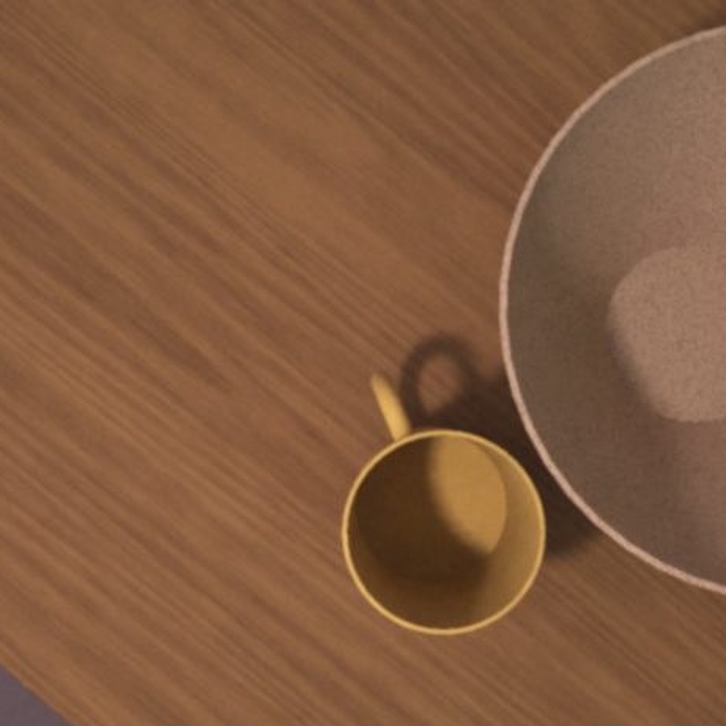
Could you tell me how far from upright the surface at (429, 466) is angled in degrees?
Around 90°.
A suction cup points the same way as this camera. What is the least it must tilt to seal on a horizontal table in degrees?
Around 3°.
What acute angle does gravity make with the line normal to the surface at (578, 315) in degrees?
Around 56°.
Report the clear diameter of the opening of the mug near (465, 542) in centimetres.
Around 8.3 cm.
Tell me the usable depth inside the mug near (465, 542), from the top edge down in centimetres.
Around 11.0 cm.
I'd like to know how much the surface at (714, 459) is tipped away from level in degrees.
Around 55°.
